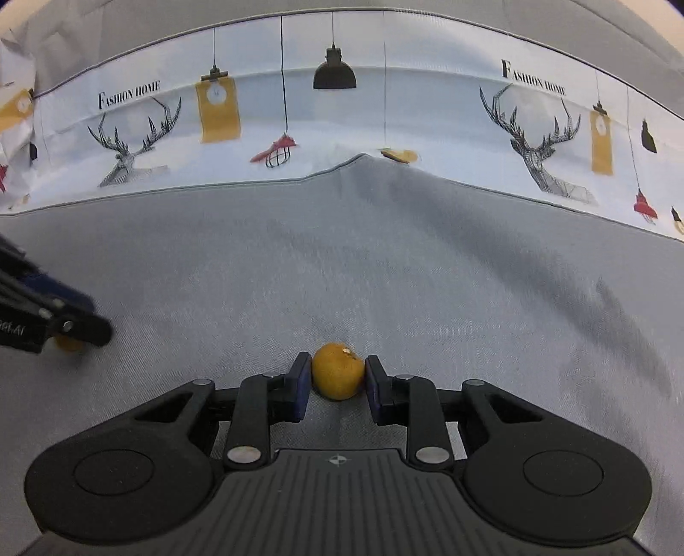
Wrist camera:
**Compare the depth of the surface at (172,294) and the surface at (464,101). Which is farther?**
surface at (464,101)

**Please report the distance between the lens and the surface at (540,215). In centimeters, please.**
27.1

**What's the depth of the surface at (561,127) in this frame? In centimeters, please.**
33.8

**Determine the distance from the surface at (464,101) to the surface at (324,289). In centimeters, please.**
33.2

